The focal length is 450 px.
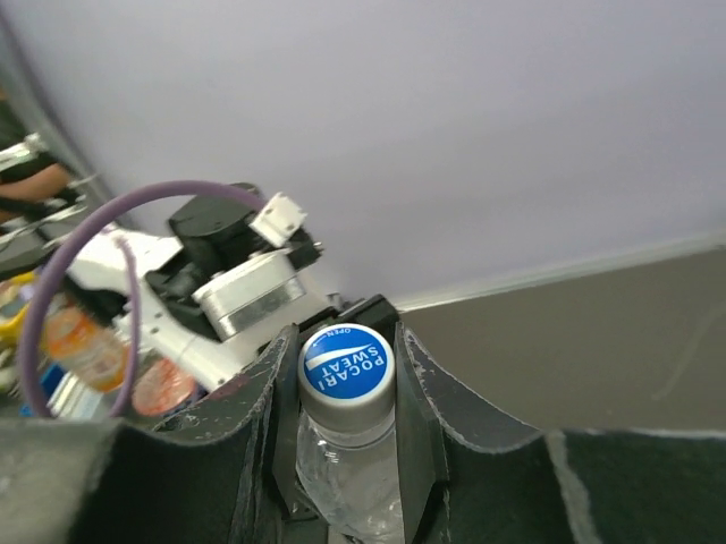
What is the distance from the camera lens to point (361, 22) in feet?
1.807

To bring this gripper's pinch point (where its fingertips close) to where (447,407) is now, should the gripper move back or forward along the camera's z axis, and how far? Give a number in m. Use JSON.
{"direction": "back", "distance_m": 0.068}

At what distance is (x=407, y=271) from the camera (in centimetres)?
82.8

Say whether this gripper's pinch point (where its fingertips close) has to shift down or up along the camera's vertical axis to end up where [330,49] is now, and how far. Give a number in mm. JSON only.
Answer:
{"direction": "up", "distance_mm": 314}

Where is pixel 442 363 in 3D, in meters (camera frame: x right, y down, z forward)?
(0.124, 0.135, 0.686)

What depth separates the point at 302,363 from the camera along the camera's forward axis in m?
0.115

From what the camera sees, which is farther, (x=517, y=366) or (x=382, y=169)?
(x=382, y=169)

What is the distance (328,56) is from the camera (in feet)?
1.896

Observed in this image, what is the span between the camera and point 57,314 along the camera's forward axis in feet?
2.531

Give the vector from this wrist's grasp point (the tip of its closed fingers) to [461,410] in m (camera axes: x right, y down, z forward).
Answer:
(0.021, 0.004, -0.070)

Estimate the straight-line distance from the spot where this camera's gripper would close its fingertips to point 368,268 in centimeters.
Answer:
67.6

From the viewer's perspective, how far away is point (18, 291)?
2.475 meters

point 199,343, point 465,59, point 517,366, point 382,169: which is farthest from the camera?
point 382,169

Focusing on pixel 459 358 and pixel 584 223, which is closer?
pixel 459 358

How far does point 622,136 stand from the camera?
652mm

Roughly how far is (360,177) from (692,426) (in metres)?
0.547

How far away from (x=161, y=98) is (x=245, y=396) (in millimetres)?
648

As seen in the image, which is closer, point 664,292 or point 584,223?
point 664,292

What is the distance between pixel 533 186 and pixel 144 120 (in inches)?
23.54

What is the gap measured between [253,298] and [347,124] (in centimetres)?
50.6

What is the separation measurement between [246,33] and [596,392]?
0.649 m

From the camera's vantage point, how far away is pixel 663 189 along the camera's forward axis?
0.711m

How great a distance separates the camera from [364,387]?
95 millimetres

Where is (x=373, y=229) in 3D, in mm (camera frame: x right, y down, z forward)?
(19, -79, 764)

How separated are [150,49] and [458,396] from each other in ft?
2.137

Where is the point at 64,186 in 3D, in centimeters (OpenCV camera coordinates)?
(-46.5, -13.9, 68.4)

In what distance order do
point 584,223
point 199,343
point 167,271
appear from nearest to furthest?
point 167,271 < point 199,343 < point 584,223
